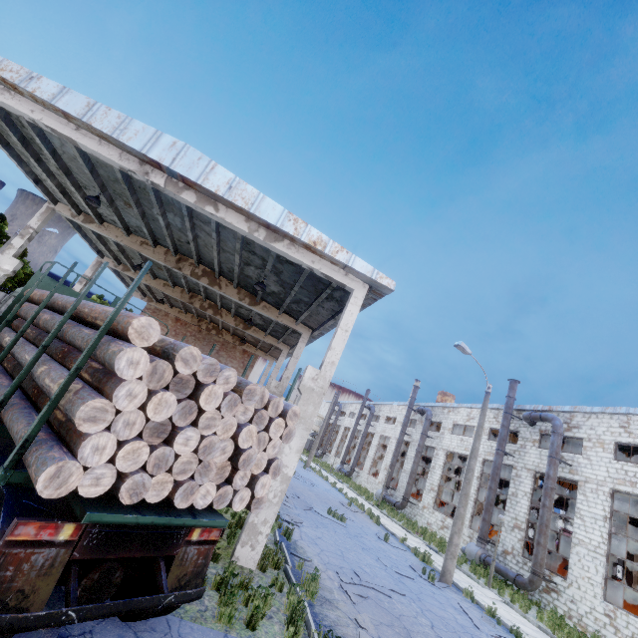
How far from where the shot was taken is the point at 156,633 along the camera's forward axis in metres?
4.43

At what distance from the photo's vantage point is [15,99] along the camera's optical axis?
837cm

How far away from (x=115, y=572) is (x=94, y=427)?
2.32 metres

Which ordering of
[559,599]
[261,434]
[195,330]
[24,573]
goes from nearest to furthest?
1. [24,573]
2. [261,434]
3. [559,599]
4. [195,330]

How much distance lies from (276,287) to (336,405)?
4957 centimetres

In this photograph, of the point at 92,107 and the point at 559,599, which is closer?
the point at 92,107

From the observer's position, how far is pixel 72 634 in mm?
3871

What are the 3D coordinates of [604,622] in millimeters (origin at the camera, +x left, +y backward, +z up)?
(-13276, -14828, -14110)

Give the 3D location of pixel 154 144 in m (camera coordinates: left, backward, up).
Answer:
(4.50, -8.70, 4.77)

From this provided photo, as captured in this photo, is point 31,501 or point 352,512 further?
point 352,512

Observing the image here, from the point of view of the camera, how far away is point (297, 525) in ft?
39.5

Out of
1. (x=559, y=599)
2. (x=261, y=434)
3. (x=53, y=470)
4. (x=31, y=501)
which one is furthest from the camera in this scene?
(x=559, y=599)

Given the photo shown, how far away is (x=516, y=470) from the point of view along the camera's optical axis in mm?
22297

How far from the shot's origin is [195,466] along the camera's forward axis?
4008 millimetres

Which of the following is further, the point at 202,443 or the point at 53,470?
the point at 202,443

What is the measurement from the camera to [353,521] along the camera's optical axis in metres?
17.7

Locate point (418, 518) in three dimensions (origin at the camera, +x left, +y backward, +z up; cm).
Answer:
(-894, -2877, -1802)

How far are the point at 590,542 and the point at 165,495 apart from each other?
74.4 feet

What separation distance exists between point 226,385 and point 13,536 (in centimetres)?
239

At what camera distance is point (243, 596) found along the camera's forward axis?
6.04m

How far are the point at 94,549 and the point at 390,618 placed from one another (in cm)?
794

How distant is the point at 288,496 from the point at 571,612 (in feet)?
50.4

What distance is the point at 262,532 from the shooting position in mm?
7617
